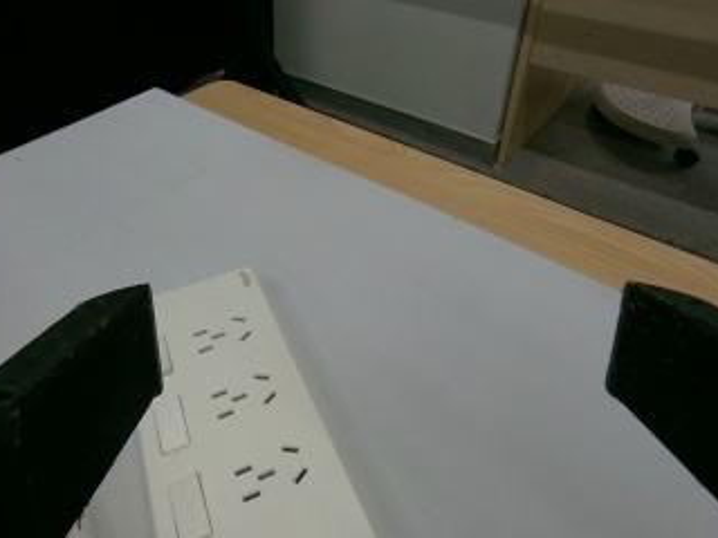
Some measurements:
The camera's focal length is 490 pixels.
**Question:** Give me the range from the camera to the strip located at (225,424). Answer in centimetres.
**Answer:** 23.8cm

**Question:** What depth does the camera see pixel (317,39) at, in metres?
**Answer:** 1.611m

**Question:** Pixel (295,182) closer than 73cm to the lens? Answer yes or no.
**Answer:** yes

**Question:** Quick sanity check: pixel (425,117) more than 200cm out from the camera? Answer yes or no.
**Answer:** no

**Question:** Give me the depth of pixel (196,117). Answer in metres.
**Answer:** 0.515m

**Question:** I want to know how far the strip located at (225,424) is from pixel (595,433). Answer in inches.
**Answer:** 7.6in

